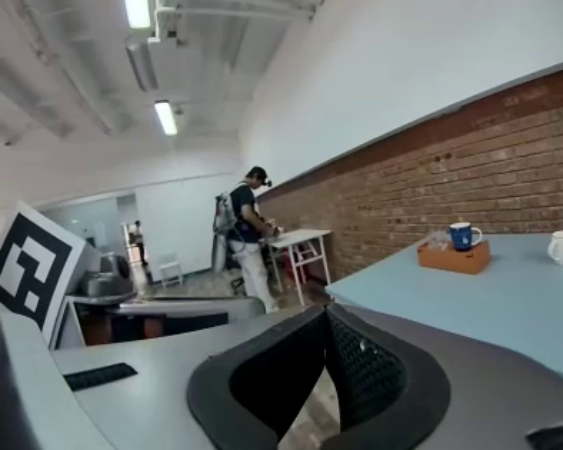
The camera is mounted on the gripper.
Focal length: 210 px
What's the distance from my viewpoint to the spot at x=497, y=310?
[A] 7.6 feet [B] 2.1 feet [C] 4.0 feet [D] 1.1 feet
Answer: D
How much further away from here is the spot at x=177, y=76 than the spot at x=360, y=206?
[A] 2.6 feet [B] 1.9 feet [C] 1.3 feet
Answer: C
From this vantage point, how far off is the spot at x=272, y=106?
[A] 8.8 feet [B] 12.9 feet
Answer: A
From where this photo was taken, how far away is the spot at x=380, y=86?
[A] 3.3 feet [B] 7.0 feet
Answer: A
how far away is the spot at x=272, y=163 from the camera in this shot
[A] 10.1 feet [B] 5.5 feet
Answer: A
Could you estimate how far the spot at x=243, y=93 is from the camera?
[A] 51.1 feet [B] 10.9 feet [C] 30.5 feet [D] 18.2 feet
Answer: B
